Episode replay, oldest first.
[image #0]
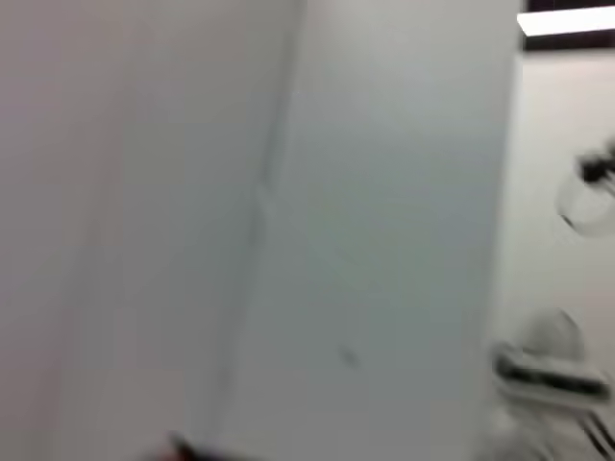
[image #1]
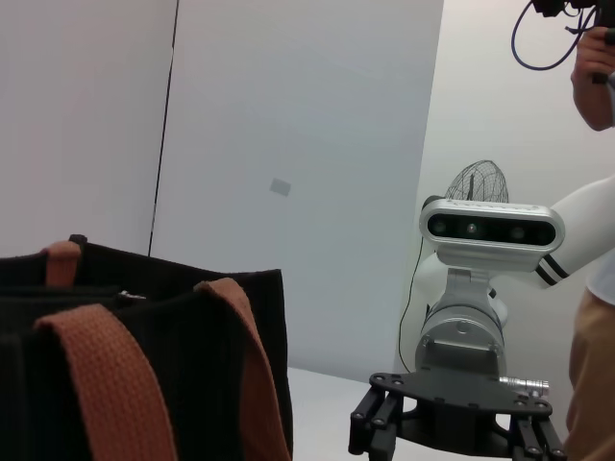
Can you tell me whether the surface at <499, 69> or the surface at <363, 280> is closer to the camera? The surface at <363, 280>.
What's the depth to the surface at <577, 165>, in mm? 2020 mm.
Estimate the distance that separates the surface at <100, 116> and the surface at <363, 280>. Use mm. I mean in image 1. 411 mm.
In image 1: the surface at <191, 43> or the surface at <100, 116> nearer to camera The surface at <100, 116>.
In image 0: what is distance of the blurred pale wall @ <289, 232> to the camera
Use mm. 972 mm.
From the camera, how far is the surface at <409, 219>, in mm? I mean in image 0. 905 mm.
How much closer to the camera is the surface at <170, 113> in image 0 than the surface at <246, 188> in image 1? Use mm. 139 mm.
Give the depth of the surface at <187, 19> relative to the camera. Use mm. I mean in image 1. 862 mm.
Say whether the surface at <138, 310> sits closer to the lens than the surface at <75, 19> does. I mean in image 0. No.
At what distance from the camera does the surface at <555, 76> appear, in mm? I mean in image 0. 2250 mm.
